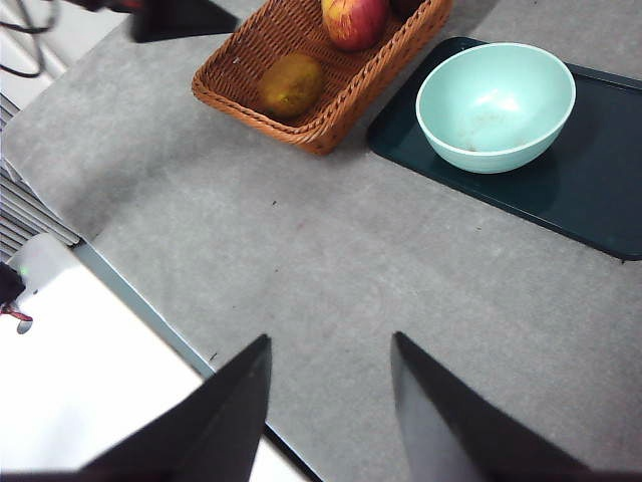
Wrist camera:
Input: How far back from the lens is the tray near (602, 171)?
(A) 68.8 centimeters
(B) 36.5 centimeters
(C) 19.4 centimeters
Output: B
Input: How far back from the lens is the wicker basket near (292, 55)?
(A) 321.8 centimeters
(B) 46.5 centimeters
(C) 88.6 centimeters
(D) 168.8 centimeters
Output: B
Input: How far back from the lens is the desk near (331, 252)?
(A) 22.3 centimeters
(B) 40.5 centimeters
(C) 73.6 centimeters
Output: B
Input: How far back from the lens is the golden fruit near (292, 84)?
(A) 29.6 centimeters
(B) 12.6 centimeters
(C) 19.3 centimeters
(D) 45.4 centimeters
Output: D
Input: How far back from the lens is the white block near (91, 382)?
(A) 60.2 centimeters
(B) 41.2 centimeters
(C) 128.2 centimeters
(D) 87.8 centimeters
Output: B
